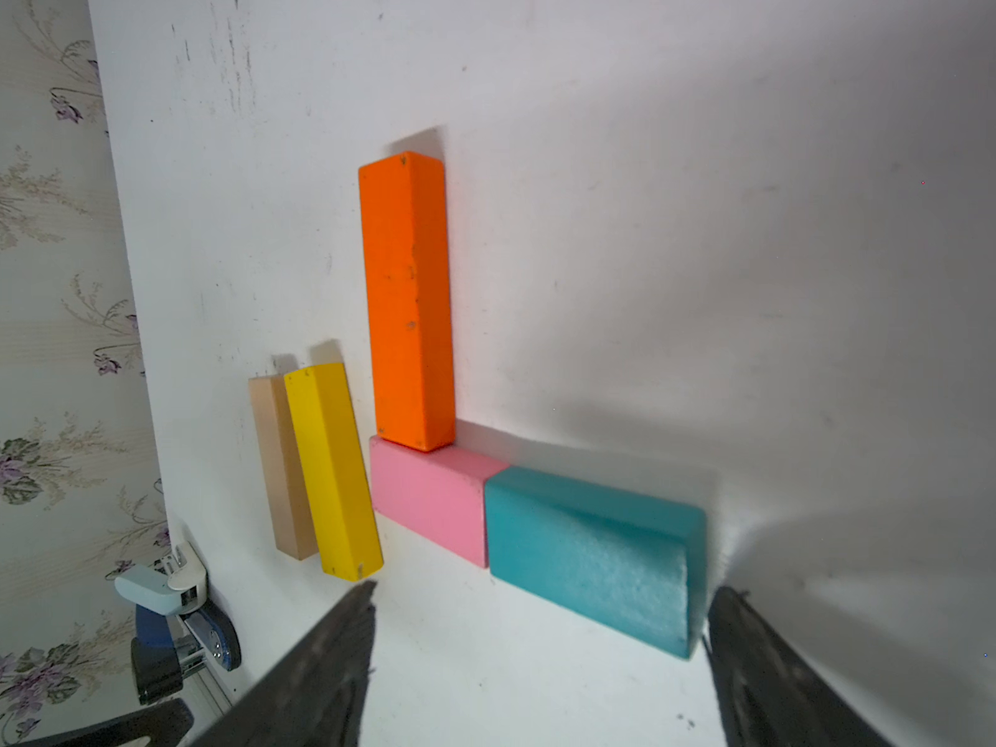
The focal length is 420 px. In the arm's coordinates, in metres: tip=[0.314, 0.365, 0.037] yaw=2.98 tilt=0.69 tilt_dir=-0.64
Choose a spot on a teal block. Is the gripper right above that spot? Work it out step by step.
Teal block: at (598, 548)
Spot straight below the gripper: (581, 581)
Gap right in the picture ≈ 0.004 m
Gap up in the picture ≈ 0.010 m
Picture right, in the arm's axes = (cos(yaw), sin(yaw)) = (cos(2.98), sin(2.98)) = (-0.987, 0.161)
Picture up, in the arm's axes = (-sin(yaw), cos(yaw)) = (-0.161, -0.987)
Move = gap right × picture right + gap up × picture up = 0.004 × (-0.987, 0.161) + 0.010 × (-0.161, -0.987) = (-0.006, -0.009) m
New position = tip + move = (0.314, 0.365) + (-0.006, -0.009) = (0.308, 0.356) m
Distance to move = √((-0.006)² + (-0.009)²) = 0.011 m
Lined up (within 0.02 m)? 0.011 < 0.02, so yes
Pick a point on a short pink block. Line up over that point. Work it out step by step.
Short pink block: at (427, 488)
Spot straight below the gripper: (581, 581)
Gap right in the picture ≈ -0.056 m
Gap up in the picture ≈ 0.008 m
Picture right, in the arm's axes = (cos(yaw), sin(yaw)) = (cos(2.98), sin(2.98)) = (-0.987, 0.161)
Picture up, in the arm's axes = (-sin(yaw), cos(yaw)) = (-0.161, -0.987)
Move = gap right × picture right + gap up × picture up = -0.056 × (-0.987, 0.161) + 0.008 × (-0.161, -0.987) = (0.054, -0.017) m
New position = tip + move = (0.314, 0.365) + (0.054, -0.017) = (0.368, 0.348) m
Distance to move = √(0.054² + (-0.017)²) = 0.057 m
Lined up before the move (within 0.02 m)? 0.057 ≥ 0.02, so no
